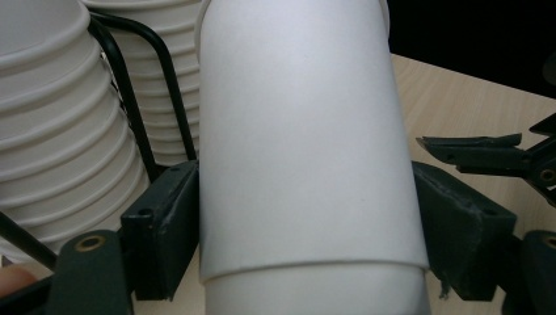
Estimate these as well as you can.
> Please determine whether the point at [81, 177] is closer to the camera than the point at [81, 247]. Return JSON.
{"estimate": false}
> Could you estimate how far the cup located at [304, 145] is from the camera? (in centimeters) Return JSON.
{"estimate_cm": 6.8}
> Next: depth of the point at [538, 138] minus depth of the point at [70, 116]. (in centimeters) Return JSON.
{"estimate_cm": 17.2}
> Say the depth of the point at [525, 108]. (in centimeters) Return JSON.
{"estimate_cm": 32.4}
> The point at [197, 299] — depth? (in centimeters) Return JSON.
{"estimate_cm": 16.8}
